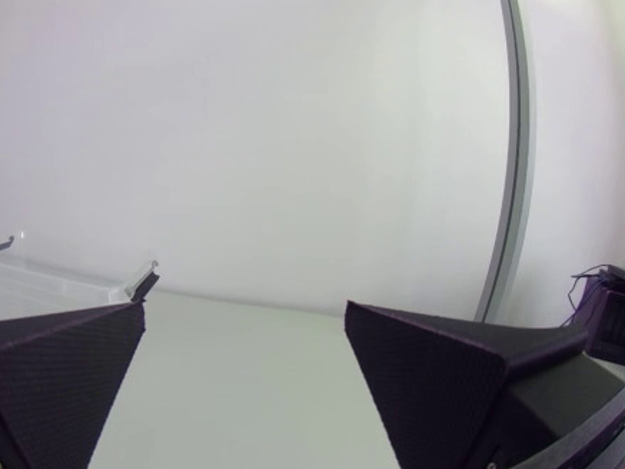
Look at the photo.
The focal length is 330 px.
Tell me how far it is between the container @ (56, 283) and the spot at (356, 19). Around 84.0 cm, point to point.
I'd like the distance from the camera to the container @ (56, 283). Close to 26.9 cm.
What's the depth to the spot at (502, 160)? 83.8 cm from the camera.
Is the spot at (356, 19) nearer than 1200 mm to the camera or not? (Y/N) Y.
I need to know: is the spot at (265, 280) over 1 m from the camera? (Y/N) N.
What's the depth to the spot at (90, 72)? Maybe 60.9 cm.
